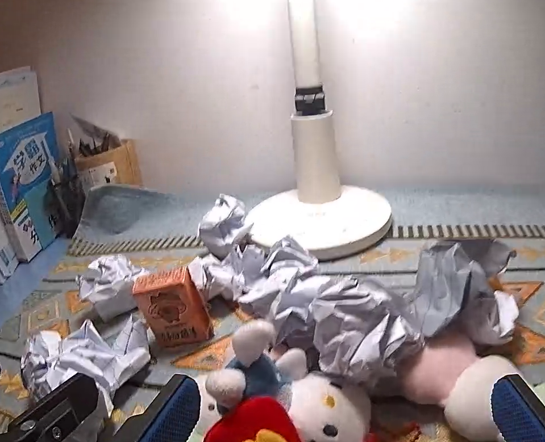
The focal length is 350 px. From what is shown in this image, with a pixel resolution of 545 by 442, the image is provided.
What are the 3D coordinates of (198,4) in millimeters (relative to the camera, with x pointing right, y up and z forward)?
(-112, 290, 397)

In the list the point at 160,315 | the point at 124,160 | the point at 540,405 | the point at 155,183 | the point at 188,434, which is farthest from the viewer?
the point at 155,183

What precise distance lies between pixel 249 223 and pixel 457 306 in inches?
8.62

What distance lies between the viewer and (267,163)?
46.5cm

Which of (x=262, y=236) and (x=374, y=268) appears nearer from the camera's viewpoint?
(x=374, y=268)

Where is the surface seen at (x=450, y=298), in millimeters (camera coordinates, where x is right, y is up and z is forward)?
(95, -40, 167)

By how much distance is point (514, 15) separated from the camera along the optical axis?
29.7 cm

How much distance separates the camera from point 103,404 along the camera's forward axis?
6.64 inches

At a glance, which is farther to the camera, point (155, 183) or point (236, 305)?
point (155, 183)

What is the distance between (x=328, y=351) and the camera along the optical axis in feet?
0.505

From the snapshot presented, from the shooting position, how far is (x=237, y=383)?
127mm

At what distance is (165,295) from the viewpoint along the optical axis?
0.223 metres

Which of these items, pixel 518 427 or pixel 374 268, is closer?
pixel 518 427

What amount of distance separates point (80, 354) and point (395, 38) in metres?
0.435

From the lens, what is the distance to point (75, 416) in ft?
0.355

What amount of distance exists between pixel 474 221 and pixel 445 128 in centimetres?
12.7

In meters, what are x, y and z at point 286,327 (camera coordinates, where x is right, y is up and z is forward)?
(0.007, -0.057, 0.182)

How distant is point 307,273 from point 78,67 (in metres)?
0.526

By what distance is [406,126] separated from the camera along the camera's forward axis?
0.399 metres

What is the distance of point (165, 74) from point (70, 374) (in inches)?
16.10

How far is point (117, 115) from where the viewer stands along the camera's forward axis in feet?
1.605

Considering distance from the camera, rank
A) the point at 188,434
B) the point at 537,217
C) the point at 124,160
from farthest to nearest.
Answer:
the point at 124,160 > the point at 537,217 > the point at 188,434

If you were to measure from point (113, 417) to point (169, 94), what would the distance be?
0.407 metres
